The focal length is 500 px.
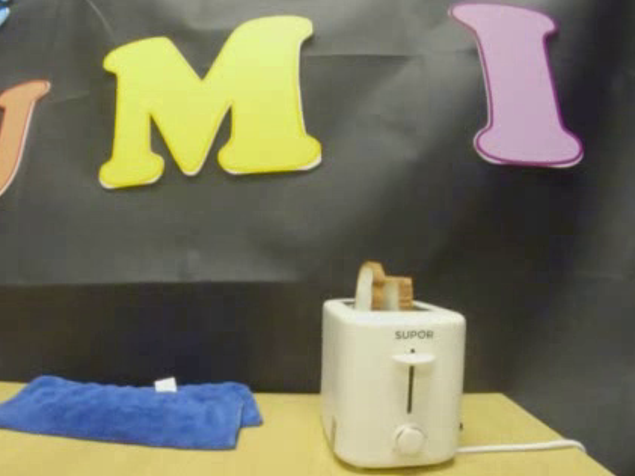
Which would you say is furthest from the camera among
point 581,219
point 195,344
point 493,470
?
point 195,344

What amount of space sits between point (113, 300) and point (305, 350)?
1.079 feet

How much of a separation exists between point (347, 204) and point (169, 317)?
1.104 ft

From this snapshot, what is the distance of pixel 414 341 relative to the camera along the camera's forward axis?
1.447 ft

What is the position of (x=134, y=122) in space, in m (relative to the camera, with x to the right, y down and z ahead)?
(-0.296, -0.245, 0.805)

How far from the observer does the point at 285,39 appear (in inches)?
30.22

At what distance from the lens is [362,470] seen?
42.7 centimetres

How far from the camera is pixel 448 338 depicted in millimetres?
444

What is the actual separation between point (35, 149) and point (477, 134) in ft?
2.498

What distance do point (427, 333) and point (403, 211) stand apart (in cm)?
29.7

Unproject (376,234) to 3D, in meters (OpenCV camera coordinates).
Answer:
(0.083, -0.009, 0.707)

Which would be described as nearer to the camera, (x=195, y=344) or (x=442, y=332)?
(x=442, y=332)

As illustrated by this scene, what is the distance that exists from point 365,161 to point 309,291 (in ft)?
0.754

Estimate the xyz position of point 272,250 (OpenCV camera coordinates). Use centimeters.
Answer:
(-6.5, 2.0, 73.1)

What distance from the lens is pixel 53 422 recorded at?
1.665 ft

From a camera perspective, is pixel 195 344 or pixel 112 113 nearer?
pixel 195 344

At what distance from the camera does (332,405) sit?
487mm

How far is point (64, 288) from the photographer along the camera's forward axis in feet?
2.543

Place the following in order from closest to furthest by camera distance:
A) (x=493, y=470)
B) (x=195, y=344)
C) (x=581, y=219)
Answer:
1. (x=493, y=470)
2. (x=581, y=219)
3. (x=195, y=344)

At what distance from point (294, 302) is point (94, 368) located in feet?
1.230

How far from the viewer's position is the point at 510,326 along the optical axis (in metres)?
0.681

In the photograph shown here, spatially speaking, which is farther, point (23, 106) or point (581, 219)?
point (23, 106)

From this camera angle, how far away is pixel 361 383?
444mm
